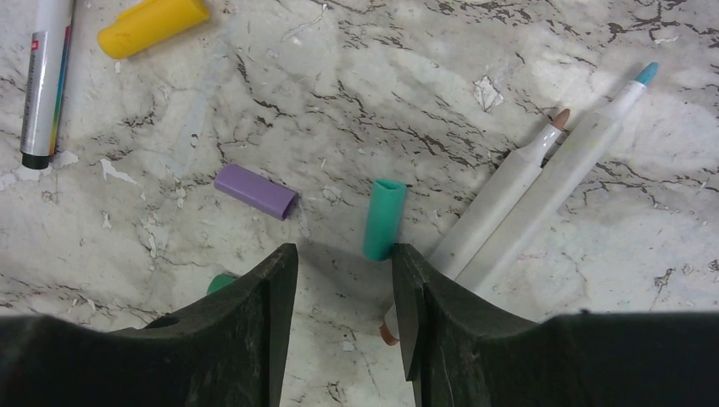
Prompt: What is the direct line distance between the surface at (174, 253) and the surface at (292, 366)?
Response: 7.8 centimetres

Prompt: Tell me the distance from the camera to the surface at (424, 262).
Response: 11.7 centimetres

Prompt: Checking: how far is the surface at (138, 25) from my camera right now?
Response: 13.0 centimetres

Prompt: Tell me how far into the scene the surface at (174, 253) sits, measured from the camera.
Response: 16.8 centimetres

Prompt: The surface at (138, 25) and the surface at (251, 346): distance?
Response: 12.0 centimetres

